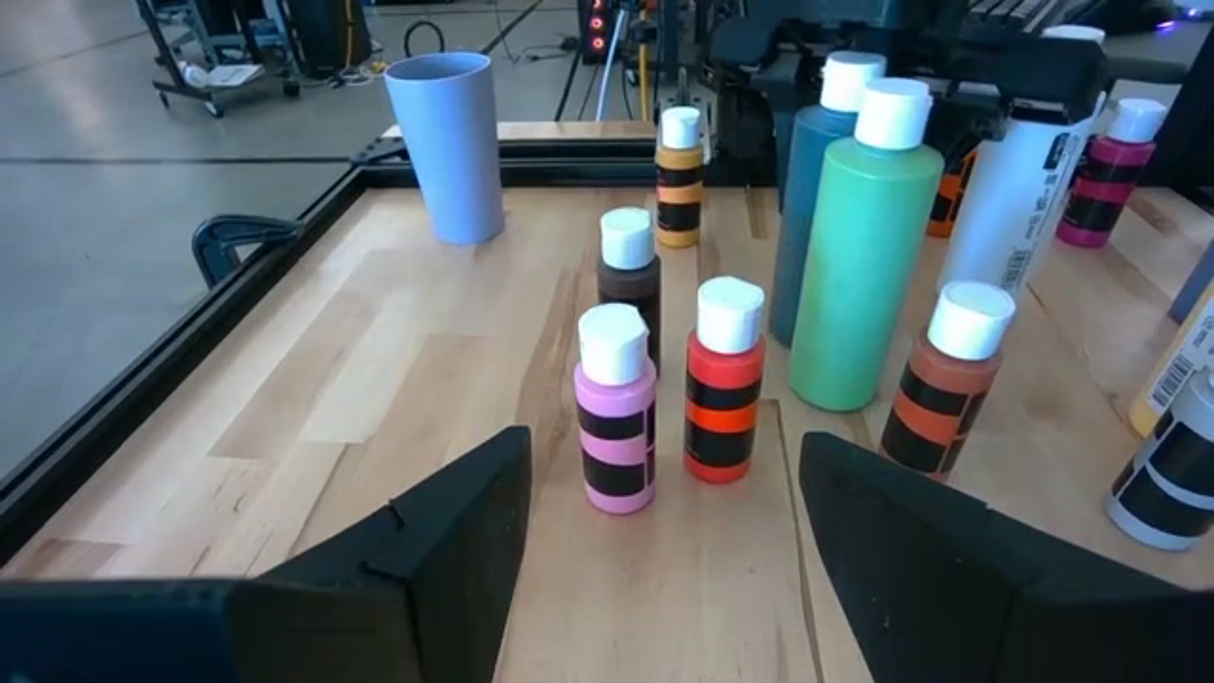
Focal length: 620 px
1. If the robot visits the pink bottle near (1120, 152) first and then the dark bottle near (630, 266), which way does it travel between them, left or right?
Left
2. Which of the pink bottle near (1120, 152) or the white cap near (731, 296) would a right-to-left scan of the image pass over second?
The white cap
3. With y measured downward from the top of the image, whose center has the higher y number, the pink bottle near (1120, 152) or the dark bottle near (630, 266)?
The dark bottle
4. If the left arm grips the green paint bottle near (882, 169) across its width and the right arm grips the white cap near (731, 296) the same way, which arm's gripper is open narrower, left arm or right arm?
Right arm
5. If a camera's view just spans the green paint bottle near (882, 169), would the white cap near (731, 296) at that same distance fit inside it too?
Yes
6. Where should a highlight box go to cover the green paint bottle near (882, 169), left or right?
Right
